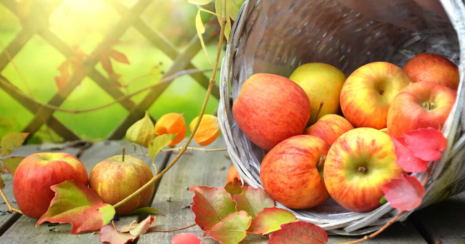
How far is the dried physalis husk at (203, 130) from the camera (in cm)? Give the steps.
Opposite edges: (204, 114), (204, 146)
Physical size ≈ 6.3 cm
Size in the image = 146 - 114 = 32 px
Focal length ≈ 420 px
Depth = focal length · physical size / size in the image = 420 · 6.3 / 32 = 82.7 cm
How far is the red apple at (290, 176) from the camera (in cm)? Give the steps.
Opposite edges: (296, 135), (296, 209)
Physical size ≈ 8.9 cm
Size in the image = 209 - 135 = 74 px
Depth = focal length · physical size / size in the image = 420 · 8.9 / 74 = 50.5 cm
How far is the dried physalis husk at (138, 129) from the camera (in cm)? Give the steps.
Opposite edges: (126, 139), (150, 117)
Physical size ≈ 6.3 cm
Size in the image = √((150 - 126)² + (139 - 117)²) = 33 px
Depth = focal length · physical size / size in the image = 420 · 6.3 / 33 = 80.2 cm
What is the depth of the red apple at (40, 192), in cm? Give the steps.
Opposite edges: (16, 203), (80, 160)
Physical size ≈ 10.2 cm
Size in the image = √((80 - 16)² + (203 - 160)²) = 77 px
Depth = focal length · physical size / size in the image = 420 · 10.2 / 77 = 55.6 cm
